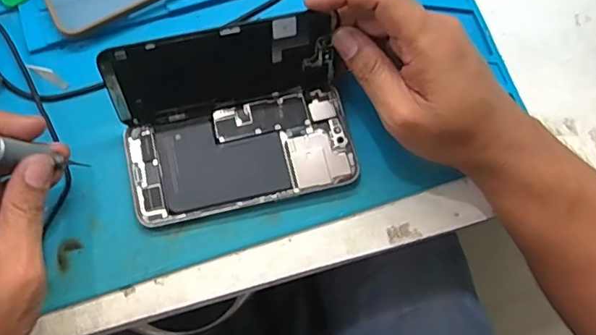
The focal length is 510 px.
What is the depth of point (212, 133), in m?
0.305
